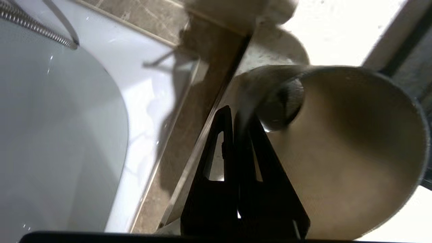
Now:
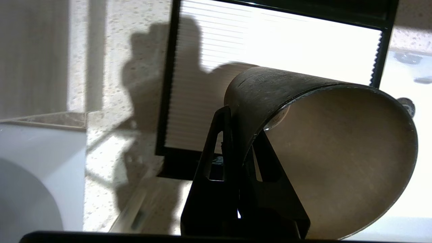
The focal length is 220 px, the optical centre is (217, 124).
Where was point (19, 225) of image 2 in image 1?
[89, 126]
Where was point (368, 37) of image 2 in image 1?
out of view
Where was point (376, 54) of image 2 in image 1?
out of view
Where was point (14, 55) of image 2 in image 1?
out of view
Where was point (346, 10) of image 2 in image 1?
out of view
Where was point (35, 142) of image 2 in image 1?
[125, 46]
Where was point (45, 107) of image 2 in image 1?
out of view
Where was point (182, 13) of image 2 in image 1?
out of view
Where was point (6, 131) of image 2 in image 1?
[99, 23]
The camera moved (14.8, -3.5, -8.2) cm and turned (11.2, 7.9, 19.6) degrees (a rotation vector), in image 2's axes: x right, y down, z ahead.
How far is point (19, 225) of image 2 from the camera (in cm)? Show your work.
Match in image 1: (89, 126)
Lens distortion: small
Corrected for the turn = (89, 126) rotated by (-11.2, -7.9, -19.6) degrees = (56, 227)
Disparity in x = 56 − 19 = 37 px
Pixels from centre = 56 − 217 = -161 px
Depth = (focal length × move right − pixels from centre × move ahead) / disparity = (220 × 14.8 − (-161) × (-8.2)) / 37 = (3256 − 1320.2) / 37 = 1935.8 / 37 = 52.3 cm
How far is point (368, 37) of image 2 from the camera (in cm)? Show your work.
Match in image 1: out of view, so can't triangulate
Depth by eye ≈ 21.7 cm
